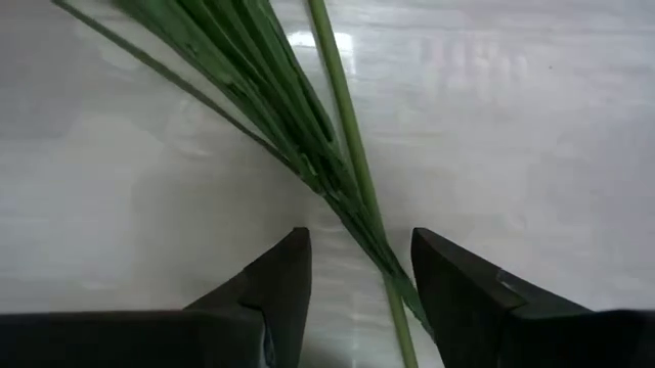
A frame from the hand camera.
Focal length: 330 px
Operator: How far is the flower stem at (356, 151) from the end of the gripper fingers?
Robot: 0.031 m.
